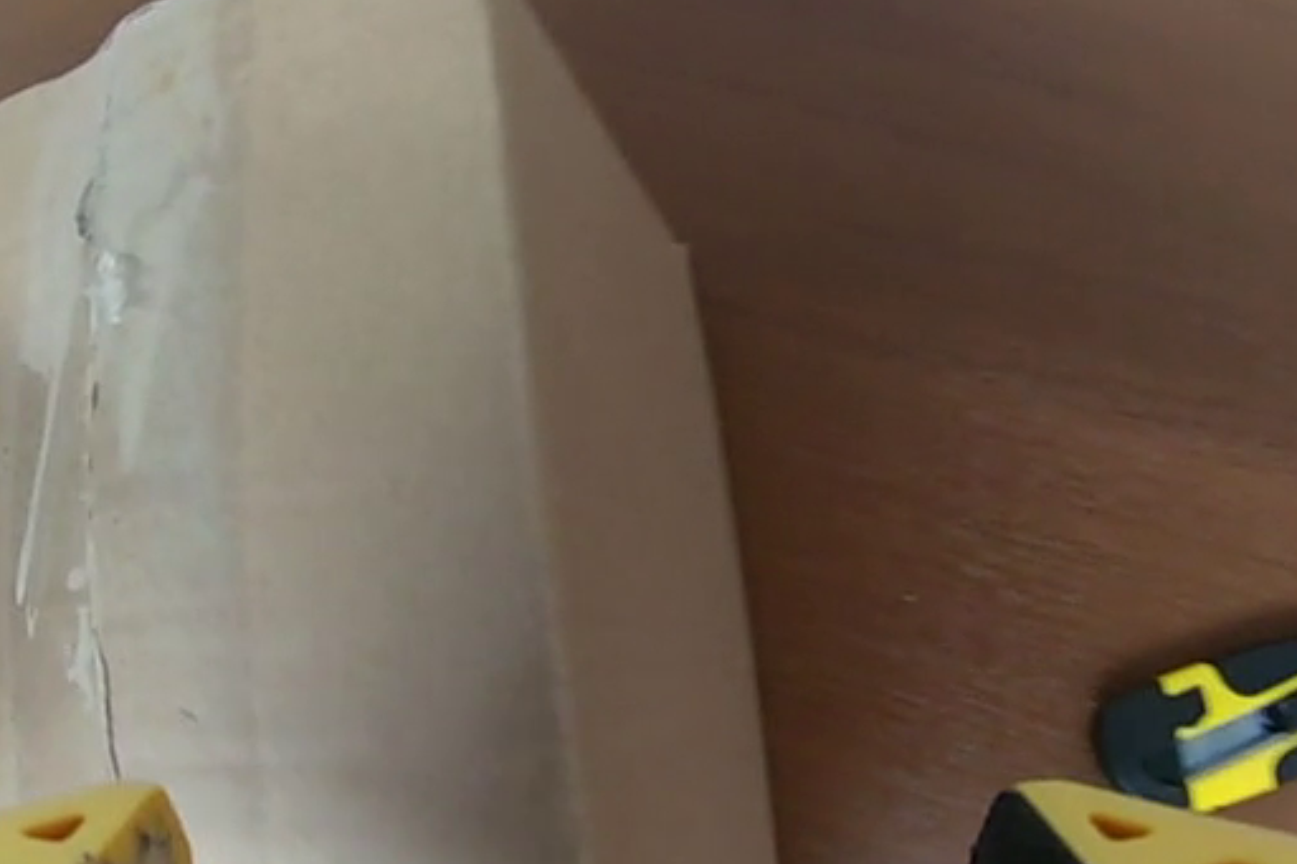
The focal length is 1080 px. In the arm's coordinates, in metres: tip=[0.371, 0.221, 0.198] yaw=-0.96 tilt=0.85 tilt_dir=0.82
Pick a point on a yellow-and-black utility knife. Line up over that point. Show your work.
Yellow-and-black utility knife: at (1217, 733)
Where the gripper would land: (780, 726)
Gap right in the picture ≈ 0.113 m
Gap up in the picture ≈ -0.013 m
Picture right, in the arm's axes = (cos(yaw), sin(yaw)) = (cos(-0.96), sin(-0.96)) = (0.574, -0.819)
Picture up, in the arm's axes = (-sin(yaw), cos(yaw)) = (0.819, 0.574)
Move = gap right × picture right + gap up × picture up = 0.113 × (0.574, -0.819) + (-0.013) × (0.819, 0.574) = (0.054, -0.100) m
New position = tip + move = (0.371, 0.221) + (0.054, -0.100) = (0.425, 0.121) m
Length of the move = √(0.054² + (-0.100)²) = 0.114 m
Lined up before moving (within 0.02 m)? 0.114 ≥ 0.02, so no
